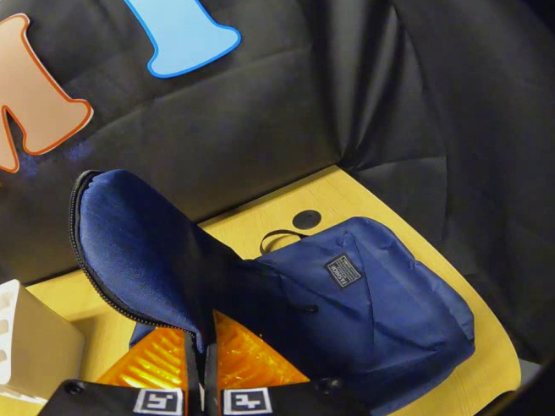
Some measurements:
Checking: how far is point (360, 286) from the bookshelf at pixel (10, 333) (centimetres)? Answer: It's about 51 cm.
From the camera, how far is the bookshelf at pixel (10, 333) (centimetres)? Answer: Roughly 21 cm.
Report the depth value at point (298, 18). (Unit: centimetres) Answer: Approximately 36 cm.
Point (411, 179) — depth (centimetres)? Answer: Around 61 cm.
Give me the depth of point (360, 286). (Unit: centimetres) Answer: It's about 33 cm away.
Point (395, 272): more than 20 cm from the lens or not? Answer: Yes
